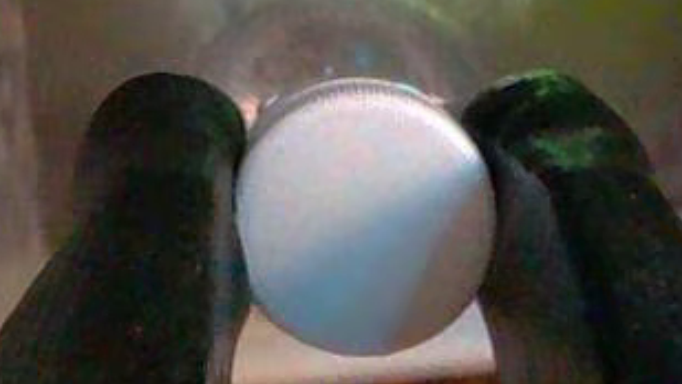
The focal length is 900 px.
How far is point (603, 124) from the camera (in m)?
0.087
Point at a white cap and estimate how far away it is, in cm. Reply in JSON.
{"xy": [365, 204], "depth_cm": 8.8}
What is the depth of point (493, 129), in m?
0.091
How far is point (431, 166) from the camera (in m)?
0.089
